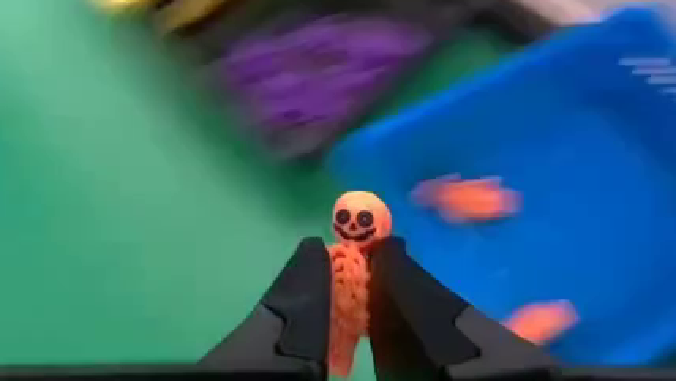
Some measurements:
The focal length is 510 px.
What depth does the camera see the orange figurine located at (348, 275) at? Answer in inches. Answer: 3.9 inches
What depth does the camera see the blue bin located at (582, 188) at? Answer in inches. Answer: 9.7 inches
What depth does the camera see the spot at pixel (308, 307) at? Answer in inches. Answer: 2.9 inches
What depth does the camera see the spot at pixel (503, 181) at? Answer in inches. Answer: 9.8 inches
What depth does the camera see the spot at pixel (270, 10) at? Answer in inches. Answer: 11.3 inches
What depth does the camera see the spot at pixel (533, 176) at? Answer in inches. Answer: 9.8 inches
